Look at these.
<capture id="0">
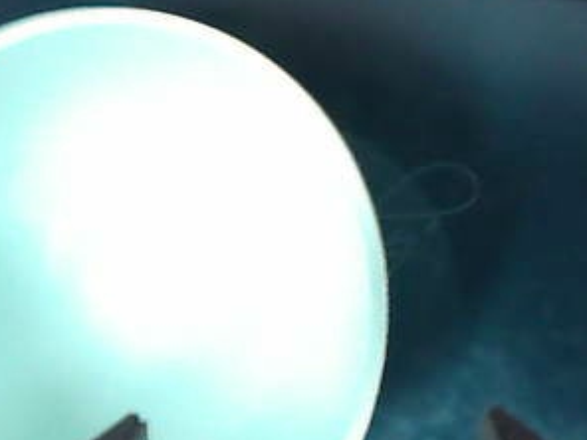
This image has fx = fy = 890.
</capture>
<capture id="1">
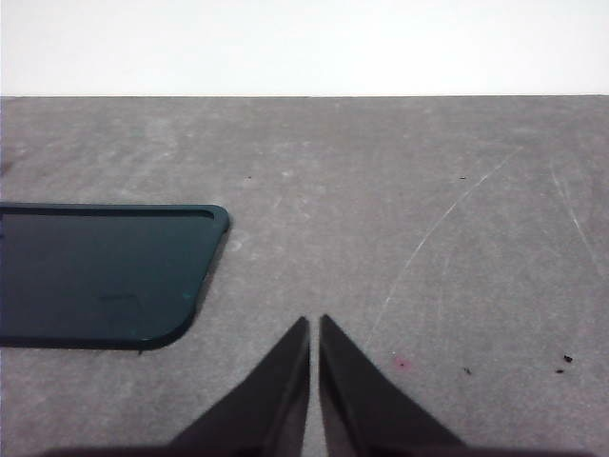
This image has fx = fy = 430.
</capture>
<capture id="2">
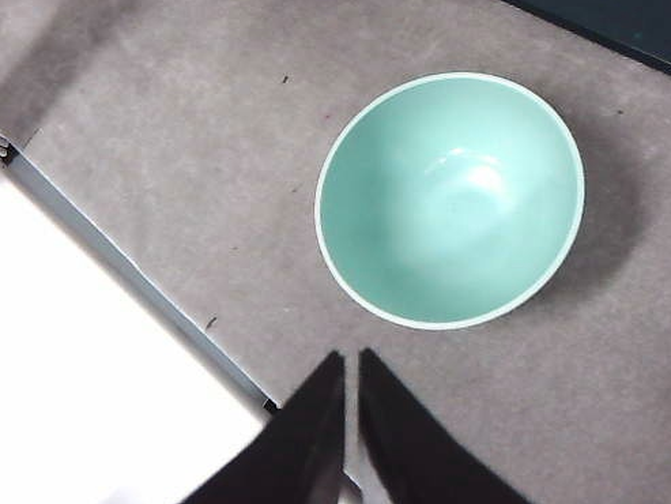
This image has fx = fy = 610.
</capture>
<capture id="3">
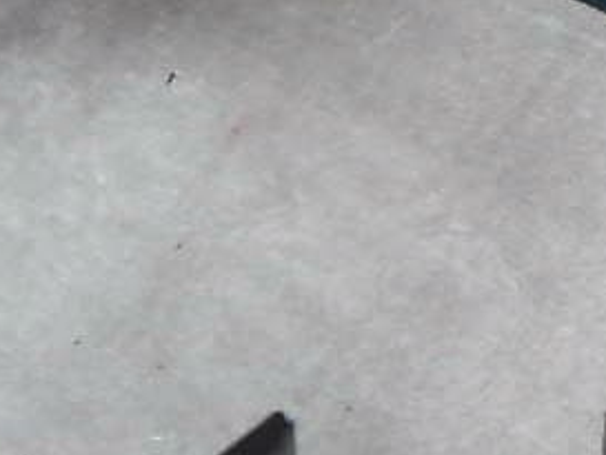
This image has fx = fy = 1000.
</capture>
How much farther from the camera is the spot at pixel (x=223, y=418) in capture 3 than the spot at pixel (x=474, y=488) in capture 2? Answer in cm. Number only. 27.0
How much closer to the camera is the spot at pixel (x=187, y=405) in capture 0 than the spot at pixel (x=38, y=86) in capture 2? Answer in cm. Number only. 25.1
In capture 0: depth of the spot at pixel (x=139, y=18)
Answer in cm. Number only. 17.8
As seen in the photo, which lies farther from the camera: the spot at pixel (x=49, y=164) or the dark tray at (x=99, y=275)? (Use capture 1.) spot at pixel (x=49, y=164)
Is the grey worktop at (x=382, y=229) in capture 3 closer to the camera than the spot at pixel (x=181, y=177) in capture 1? yes
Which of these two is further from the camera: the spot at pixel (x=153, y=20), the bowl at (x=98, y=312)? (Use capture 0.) bowl at (x=98, y=312)
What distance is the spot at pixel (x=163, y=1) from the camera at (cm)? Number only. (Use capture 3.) 43.8
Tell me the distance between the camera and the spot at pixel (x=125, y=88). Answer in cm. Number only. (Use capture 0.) 19.7
